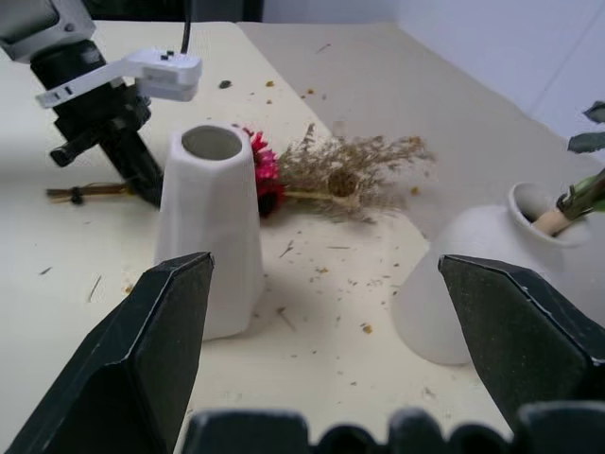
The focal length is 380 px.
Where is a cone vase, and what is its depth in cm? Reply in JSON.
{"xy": [208, 228], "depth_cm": 19.5}
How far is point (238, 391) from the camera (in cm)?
24.6
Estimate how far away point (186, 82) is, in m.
0.263
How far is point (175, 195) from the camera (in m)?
0.187
